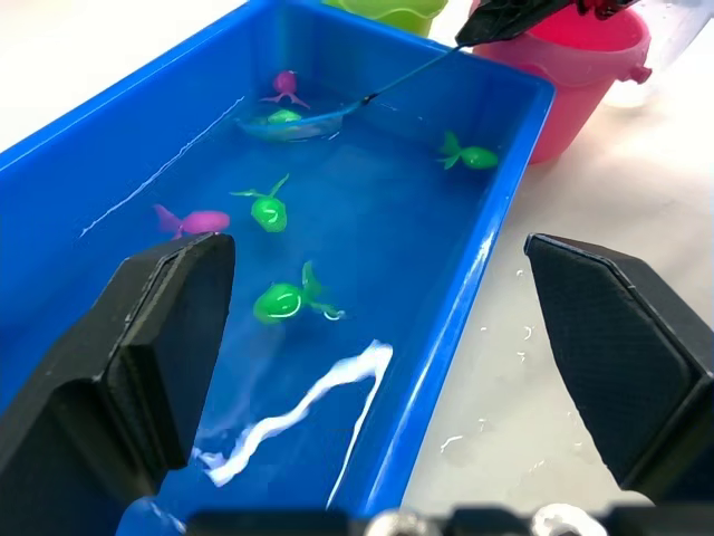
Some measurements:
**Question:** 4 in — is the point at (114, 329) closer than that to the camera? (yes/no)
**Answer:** Yes

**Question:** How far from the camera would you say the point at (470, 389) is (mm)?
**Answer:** It's about 215 mm away.

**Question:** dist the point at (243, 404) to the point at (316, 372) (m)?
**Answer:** About 0.03 m, straight-line.

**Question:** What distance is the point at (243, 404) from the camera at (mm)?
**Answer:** Roughly 191 mm from the viewpoint.

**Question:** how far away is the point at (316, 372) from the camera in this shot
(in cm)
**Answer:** Close to 20 cm.

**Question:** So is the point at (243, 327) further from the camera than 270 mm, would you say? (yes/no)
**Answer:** No

